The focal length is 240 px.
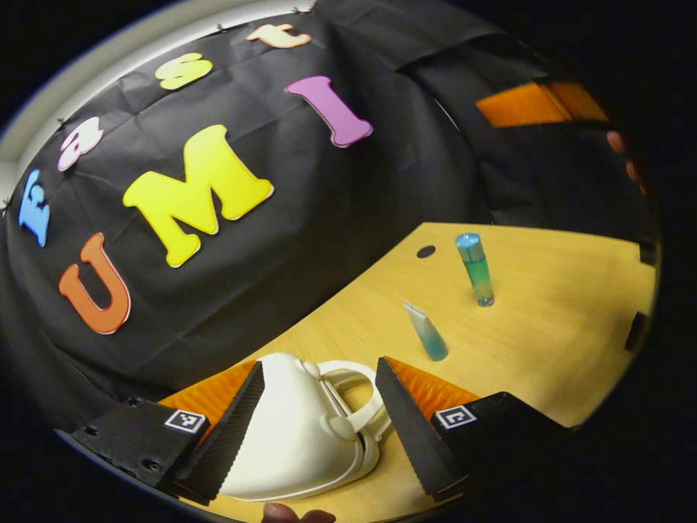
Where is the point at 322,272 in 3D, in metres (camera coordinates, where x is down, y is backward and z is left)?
(0.033, -0.629, 0.070)

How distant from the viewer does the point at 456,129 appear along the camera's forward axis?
2.149ft

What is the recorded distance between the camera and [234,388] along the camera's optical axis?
9.2 centimetres

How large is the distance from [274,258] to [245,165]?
0.947ft

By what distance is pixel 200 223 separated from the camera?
0.484 m

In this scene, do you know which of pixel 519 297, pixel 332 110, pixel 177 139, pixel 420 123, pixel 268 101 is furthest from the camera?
pixel 420 123

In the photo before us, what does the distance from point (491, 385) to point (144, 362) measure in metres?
0.884

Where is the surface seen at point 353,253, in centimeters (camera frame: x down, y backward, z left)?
(-2.4, -65.3, -1.4)

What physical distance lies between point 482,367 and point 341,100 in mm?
793

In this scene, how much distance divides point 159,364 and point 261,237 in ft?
1.913

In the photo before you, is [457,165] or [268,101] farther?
[457,165]

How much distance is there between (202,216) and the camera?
0.483 meters

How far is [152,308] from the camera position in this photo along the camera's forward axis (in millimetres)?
460

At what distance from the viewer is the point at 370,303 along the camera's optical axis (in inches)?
20.23

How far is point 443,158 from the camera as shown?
67.3 centimetres

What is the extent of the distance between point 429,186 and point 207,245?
692 mm

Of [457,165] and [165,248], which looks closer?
[165,248]

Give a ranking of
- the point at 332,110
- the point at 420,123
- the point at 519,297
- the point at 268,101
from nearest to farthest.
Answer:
the point at 519,297 → the point at 268,101 → the point at 332,110 → the point at 420,123

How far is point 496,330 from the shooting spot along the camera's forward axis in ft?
0.896

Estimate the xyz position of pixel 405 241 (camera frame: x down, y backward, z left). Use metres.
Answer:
(-0.068, -0.683, -0.174)

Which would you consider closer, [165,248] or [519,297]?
[519,297]

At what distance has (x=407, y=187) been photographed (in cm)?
67.0

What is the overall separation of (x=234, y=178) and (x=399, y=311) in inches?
20.58
